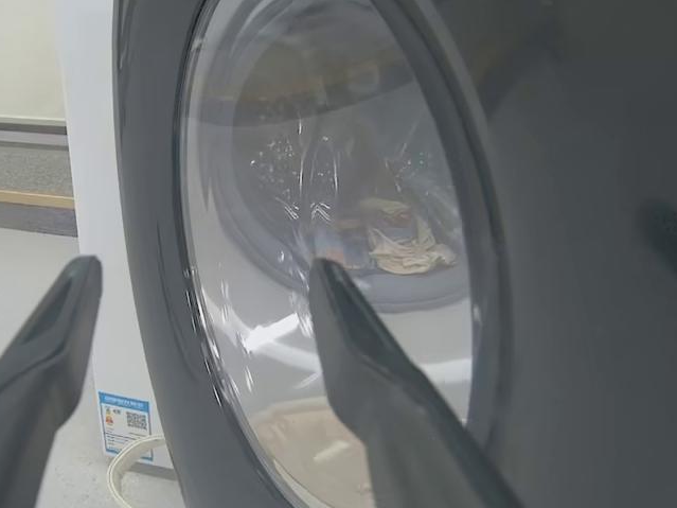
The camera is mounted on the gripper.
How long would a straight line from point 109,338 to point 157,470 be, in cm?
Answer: 22.9
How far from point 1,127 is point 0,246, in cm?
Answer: 53.1
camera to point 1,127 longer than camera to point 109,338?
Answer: yes
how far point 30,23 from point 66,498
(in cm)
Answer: 128.7
